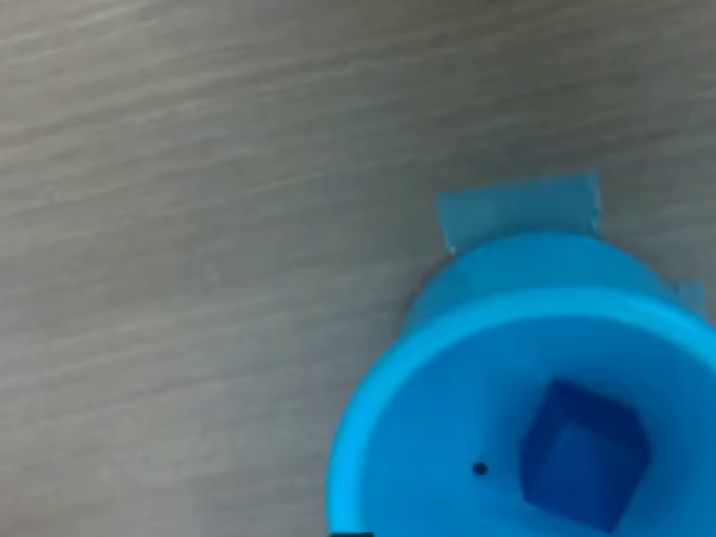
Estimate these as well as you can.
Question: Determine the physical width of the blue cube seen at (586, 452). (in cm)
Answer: roughly 3.3 cm

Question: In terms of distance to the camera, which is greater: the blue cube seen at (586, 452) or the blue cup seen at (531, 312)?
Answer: the blue cube

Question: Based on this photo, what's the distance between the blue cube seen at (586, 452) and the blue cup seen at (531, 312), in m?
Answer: roughly 0.070 m

